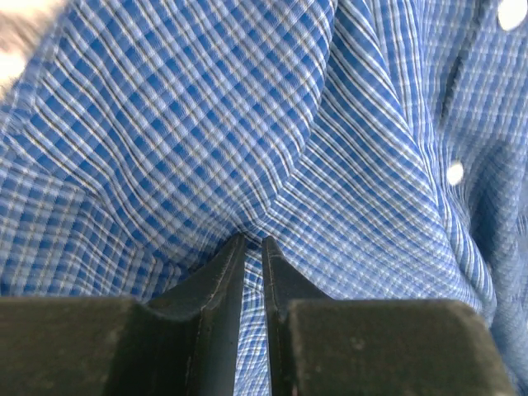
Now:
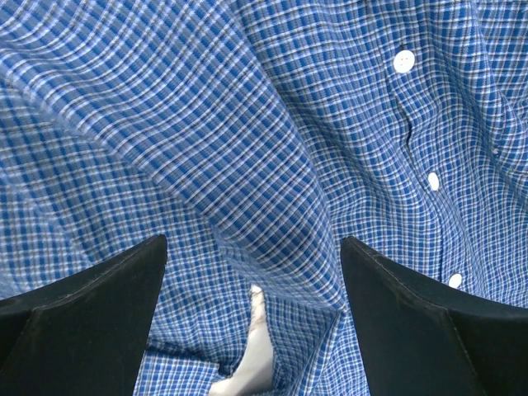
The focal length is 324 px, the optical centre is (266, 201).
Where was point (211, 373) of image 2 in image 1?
out of view
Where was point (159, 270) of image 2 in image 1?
on the gripper
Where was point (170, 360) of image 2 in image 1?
out of view
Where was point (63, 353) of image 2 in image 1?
on the gripper
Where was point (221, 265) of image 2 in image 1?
hidden
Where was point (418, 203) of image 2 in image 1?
hidden
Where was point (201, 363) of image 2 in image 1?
out of view
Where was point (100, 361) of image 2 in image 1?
on the gripper
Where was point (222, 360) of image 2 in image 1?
out of view
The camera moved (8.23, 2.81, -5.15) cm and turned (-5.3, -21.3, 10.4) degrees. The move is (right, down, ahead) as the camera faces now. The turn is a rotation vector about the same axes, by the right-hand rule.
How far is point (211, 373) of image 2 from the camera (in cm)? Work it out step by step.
Same point in image 1: out of view, so can't triangulate
Depth by eye ≈ 23.6 cm
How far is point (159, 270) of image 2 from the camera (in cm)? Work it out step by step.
Same point in image 1: it moves with the camera, so can't triangulate
Depth by eye ≈ 14.0 cm
